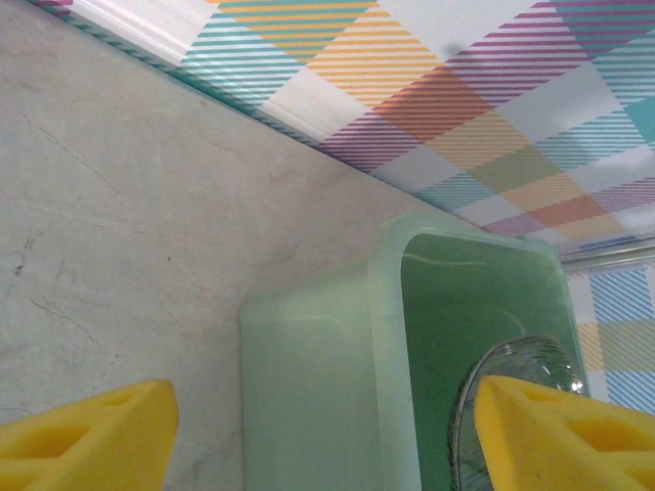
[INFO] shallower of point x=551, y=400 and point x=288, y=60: point x=551, y=400
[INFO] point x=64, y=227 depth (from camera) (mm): 281
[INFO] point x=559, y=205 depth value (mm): 595
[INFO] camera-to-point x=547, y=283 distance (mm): 357
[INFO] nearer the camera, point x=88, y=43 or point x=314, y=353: point x=314, y=353
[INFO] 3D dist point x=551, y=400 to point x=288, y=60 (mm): 353
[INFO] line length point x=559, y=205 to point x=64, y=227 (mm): 623
